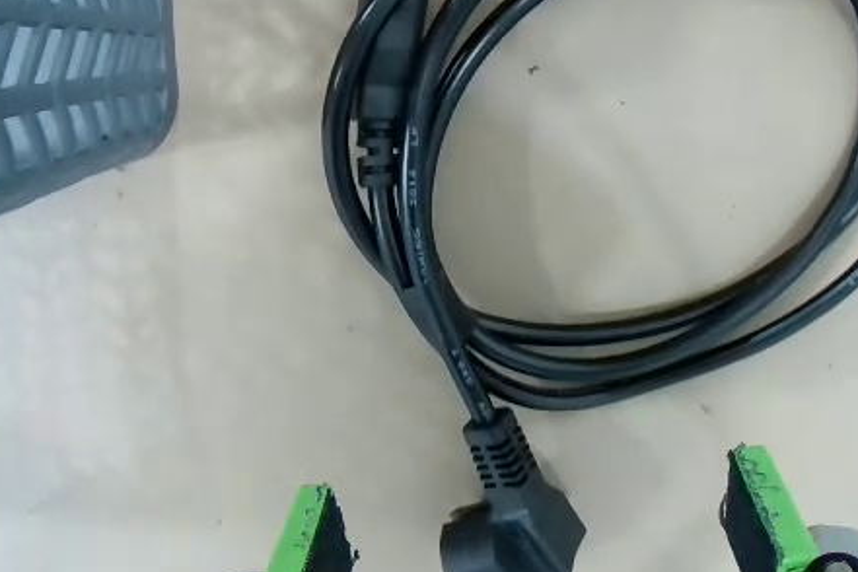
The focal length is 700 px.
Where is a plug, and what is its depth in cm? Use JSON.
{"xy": [508, 547], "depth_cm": 18.7}
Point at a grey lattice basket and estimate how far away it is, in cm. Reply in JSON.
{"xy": [41, 45], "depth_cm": 10.6}
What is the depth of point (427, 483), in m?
0.21
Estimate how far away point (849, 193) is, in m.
0.19
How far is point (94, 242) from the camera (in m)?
0.19
